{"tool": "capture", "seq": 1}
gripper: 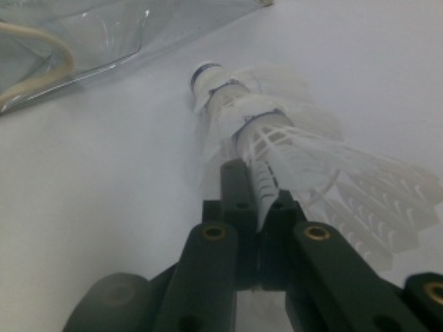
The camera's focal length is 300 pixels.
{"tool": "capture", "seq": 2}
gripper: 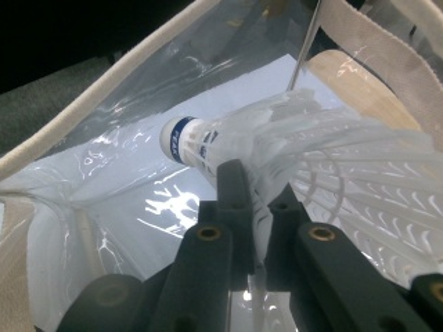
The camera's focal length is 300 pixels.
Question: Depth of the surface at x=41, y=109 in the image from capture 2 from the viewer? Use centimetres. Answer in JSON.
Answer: {"answer_cm": 118.7}

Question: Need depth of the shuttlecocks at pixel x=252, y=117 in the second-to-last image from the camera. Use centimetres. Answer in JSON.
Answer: {"answer_cm": 12.7}

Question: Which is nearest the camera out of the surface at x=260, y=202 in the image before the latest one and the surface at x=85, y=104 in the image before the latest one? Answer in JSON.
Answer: {"answer": "surface at x=260, y=202 in the image before the latest one"}

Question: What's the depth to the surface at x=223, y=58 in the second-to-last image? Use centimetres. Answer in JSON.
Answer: {"answer_cm": 22.6}

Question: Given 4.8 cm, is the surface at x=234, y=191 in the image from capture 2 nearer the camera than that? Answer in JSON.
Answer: {"answer": false}

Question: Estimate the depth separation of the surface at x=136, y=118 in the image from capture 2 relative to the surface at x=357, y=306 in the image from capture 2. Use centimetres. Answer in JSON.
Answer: {"answer_cm": 31.6}

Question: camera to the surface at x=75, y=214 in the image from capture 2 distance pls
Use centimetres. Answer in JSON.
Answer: {"answer_cm": 29.3}

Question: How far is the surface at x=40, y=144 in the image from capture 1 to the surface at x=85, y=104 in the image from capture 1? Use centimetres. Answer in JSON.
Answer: {"answer_cm": 4.0}

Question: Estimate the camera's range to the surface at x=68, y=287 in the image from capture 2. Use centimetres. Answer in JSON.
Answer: {"answer_cm": 26.0}

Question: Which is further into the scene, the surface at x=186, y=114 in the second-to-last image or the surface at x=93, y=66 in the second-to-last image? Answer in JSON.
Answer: {"answer": "surface at x=93, y=66 in the second-to-last image"}

